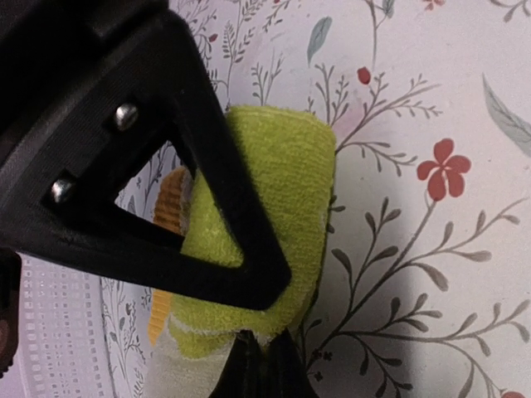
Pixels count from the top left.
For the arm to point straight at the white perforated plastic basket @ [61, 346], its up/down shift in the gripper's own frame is 14.3 cm down.
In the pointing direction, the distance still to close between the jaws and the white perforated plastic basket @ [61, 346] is 6.0 cm.
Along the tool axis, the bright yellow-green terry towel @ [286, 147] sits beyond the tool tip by 1.4 cm.
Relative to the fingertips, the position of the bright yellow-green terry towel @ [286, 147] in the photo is higher.
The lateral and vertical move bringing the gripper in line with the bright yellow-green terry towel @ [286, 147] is 0.6 cm to the right and 6.5 cm up.
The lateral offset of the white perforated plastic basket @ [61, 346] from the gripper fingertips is 20.7 cm to the left.
